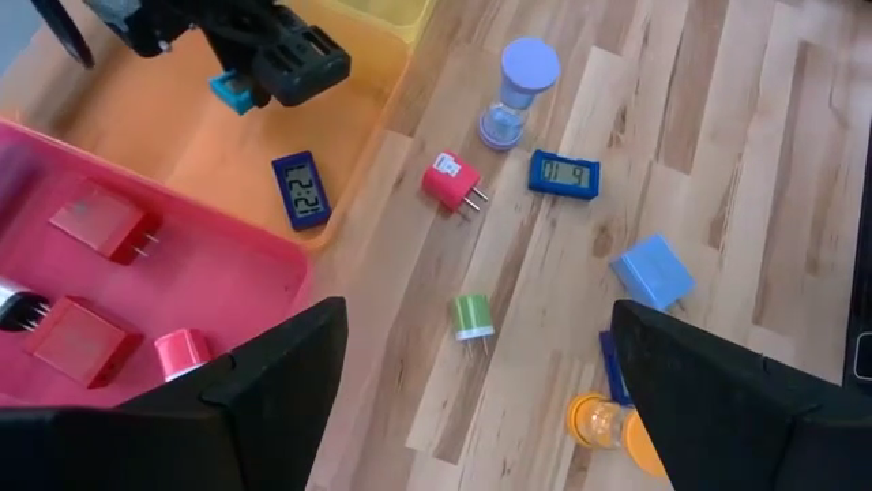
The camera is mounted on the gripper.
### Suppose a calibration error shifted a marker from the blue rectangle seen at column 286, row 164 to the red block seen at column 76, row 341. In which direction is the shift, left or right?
left

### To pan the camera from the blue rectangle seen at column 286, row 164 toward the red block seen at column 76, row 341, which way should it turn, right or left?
left

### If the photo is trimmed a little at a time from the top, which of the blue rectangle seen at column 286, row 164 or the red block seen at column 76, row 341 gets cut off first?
the blue rectangle

